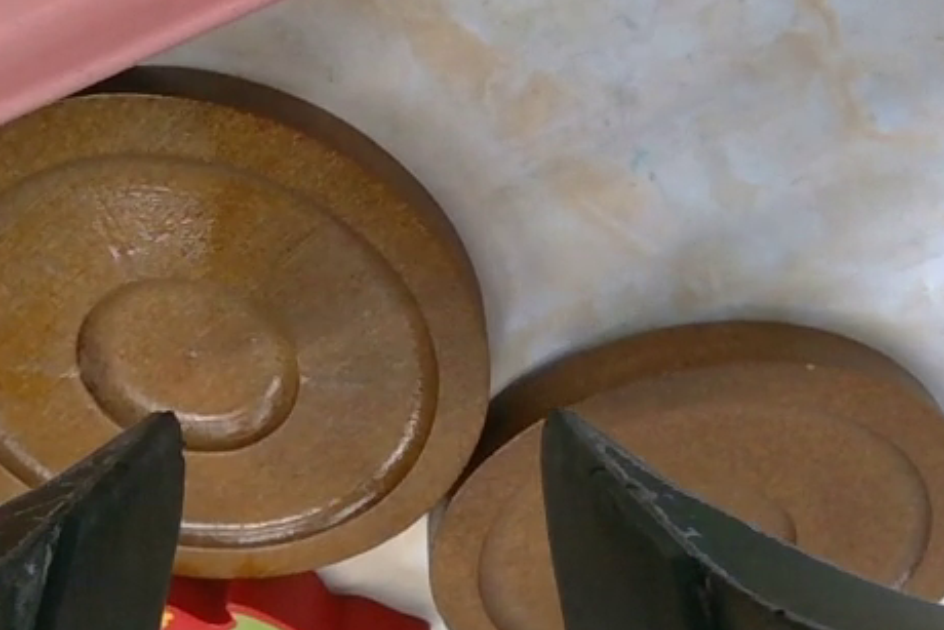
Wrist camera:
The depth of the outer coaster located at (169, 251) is 149mm.
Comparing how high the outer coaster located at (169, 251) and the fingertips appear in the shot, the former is higher.
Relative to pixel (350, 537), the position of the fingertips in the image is higher.
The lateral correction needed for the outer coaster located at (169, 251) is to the left.
